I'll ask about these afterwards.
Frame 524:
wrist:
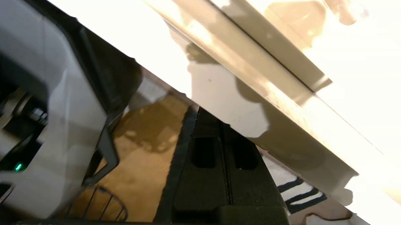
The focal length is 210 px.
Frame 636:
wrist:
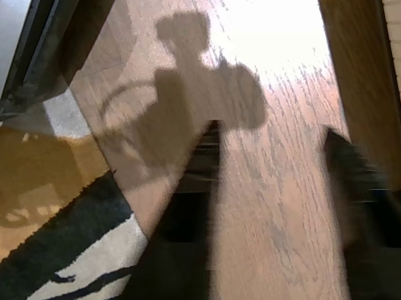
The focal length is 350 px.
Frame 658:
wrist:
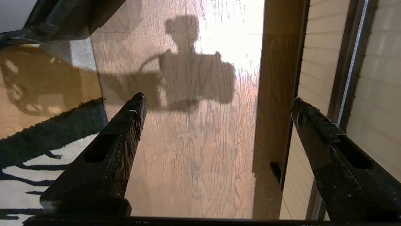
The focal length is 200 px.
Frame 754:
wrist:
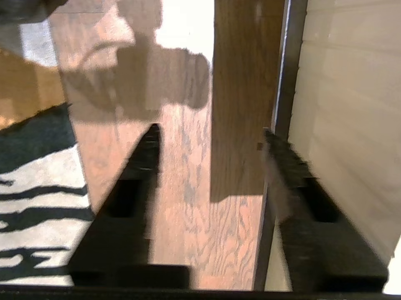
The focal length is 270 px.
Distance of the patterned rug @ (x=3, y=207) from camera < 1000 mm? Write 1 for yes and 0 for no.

1

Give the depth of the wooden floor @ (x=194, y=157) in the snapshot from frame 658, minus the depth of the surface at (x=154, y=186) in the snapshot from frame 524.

-271 mm

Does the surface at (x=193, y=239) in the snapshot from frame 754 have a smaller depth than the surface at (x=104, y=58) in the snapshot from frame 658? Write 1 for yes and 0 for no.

0

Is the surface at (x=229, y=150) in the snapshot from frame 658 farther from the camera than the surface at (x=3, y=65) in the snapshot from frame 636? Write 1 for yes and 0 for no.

1

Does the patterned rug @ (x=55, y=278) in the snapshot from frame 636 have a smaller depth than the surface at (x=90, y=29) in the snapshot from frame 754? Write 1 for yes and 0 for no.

0

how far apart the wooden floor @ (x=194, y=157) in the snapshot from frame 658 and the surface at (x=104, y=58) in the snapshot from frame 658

approximately 335 mm

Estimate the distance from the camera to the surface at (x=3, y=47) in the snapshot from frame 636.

approximately 307 mm

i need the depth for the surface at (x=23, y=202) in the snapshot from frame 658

approximately 632 mm

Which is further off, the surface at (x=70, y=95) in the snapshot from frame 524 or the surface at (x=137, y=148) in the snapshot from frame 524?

the surface at (x=137, y=148) in the snapshot from frame 524

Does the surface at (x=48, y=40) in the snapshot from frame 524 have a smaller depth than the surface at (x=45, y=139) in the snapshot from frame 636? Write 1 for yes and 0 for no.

1

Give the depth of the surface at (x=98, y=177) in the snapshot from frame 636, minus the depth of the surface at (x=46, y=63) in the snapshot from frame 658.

119 mm

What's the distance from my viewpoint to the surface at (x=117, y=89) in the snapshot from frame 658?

approximately 501 mm

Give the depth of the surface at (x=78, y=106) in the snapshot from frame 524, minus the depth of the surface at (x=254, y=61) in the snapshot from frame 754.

-168 mm

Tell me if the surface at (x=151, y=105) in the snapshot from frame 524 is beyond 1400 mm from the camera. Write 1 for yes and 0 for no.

0

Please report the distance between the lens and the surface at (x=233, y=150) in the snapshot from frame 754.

approximately 552 mm

